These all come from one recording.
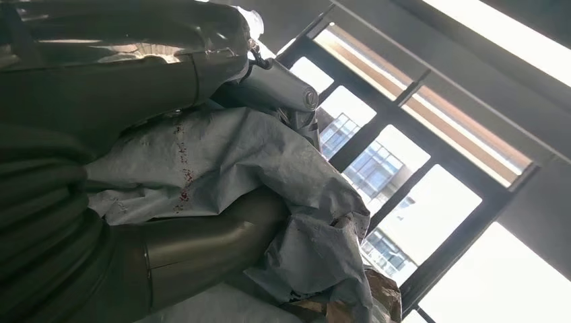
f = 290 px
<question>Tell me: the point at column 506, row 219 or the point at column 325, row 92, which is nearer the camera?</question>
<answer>the point at column 506, row 219</answer>
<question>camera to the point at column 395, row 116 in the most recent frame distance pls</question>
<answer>10 ft</answer>
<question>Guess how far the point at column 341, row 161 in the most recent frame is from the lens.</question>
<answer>10 ft</answer>
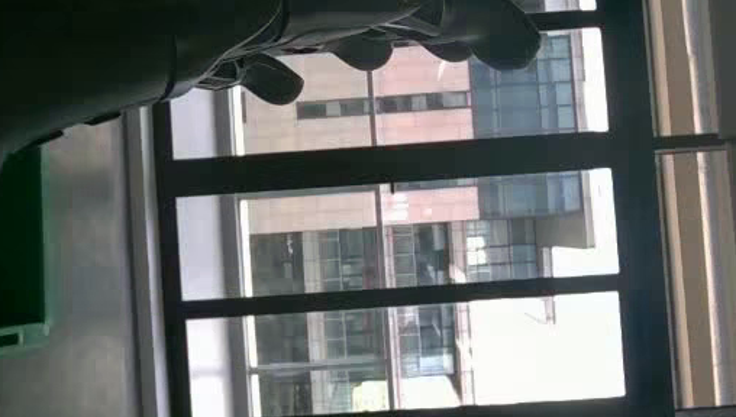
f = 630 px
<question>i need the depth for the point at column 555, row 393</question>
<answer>10 ft</answer>
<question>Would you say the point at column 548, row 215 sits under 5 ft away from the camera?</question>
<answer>no</answer>
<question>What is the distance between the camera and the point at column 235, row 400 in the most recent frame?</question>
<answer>10 ft</answer>
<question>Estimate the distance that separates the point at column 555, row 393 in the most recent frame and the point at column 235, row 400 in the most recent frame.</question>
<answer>5 ft</answer>
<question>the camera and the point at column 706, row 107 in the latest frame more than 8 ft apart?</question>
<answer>yes</answer>
